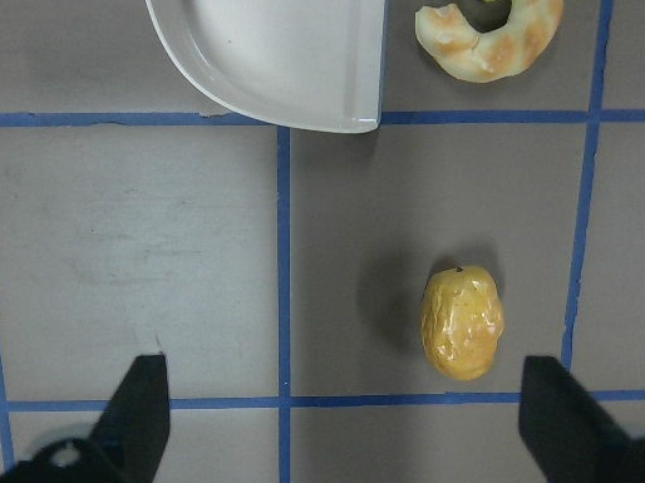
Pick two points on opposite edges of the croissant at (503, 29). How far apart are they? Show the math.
Actual size ~ 9.3 cm
Endpoints: (429, 53), (563, 10)
Size in pixels = sqrt((563 - 429)**2 + (53 - 10)**2) = 141 px
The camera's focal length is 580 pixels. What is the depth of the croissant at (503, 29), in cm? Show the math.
Distance from the camera = focal length * actual size / size in pixels = 580 * 9.3 / 141 = 38.3 cm
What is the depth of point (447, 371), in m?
0.436
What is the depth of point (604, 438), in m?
0.103
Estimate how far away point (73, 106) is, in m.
0.447
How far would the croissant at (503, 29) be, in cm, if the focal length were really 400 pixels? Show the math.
Distance from the camera = focal length * actual size / size in pixels = 400 * 9.3 / 141 = 26.4 cm
